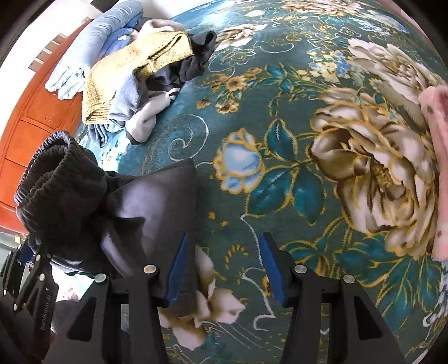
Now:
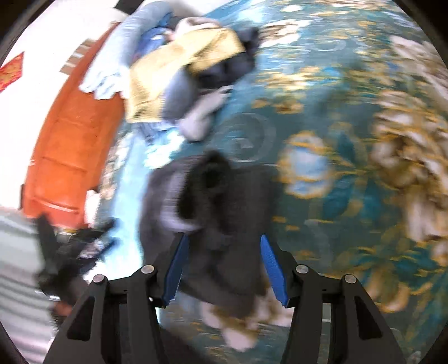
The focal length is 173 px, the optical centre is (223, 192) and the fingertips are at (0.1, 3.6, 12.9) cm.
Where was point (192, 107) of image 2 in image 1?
[139, 109]
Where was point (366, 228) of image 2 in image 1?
[305, 221]
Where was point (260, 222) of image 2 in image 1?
[189, 218]
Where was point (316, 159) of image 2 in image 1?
[250, 155]
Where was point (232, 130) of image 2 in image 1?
[173, 131]
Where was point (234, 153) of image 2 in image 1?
[173, 153]
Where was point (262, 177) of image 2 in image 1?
[189, 175]
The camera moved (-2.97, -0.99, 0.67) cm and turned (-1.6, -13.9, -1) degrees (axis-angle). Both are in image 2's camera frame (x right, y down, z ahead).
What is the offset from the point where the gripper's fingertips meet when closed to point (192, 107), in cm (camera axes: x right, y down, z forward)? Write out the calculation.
In image 1: (139, 109)
Lens distortion: too large to triangulate
Depth by eye ≈ 29.7 cm
Right of the camera ≈ -5.9 cm
Down from the camera ≈ -16.3 cm
Offset = (right, down, depth) − fingertips = (-5.9, -16.3, 29.7) − (0.1, 3.6, 12.9) = (-6.0, -19.9, 16.8) cm
Between the fingers? no
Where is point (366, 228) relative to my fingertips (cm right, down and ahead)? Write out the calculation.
In image 1: (305, 221)
Lens distortion: too large to triangulate
Depth by eye ≈ 12.8 cm
Right of the camera ≈ 14.6 cm
Down from the camera ≈ 3.6 cm
Offset = (right, down, depth) − fingertips = (14.6, 3.6, 12.8) − (0.1, 3.6, 12.9) = (14.5, 0.0, -0.1) cm
Between the fingers? no
